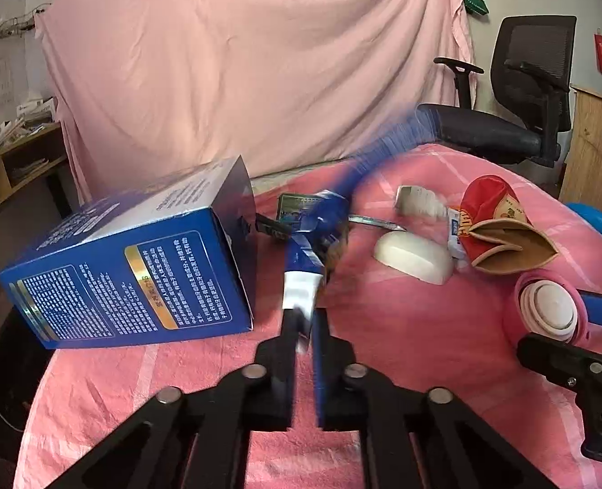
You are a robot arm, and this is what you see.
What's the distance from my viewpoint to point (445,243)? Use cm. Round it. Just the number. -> 18
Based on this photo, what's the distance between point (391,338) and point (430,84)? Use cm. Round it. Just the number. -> 122
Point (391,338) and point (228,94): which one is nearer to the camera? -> point (391,338)
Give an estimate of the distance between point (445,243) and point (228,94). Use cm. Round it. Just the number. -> 100
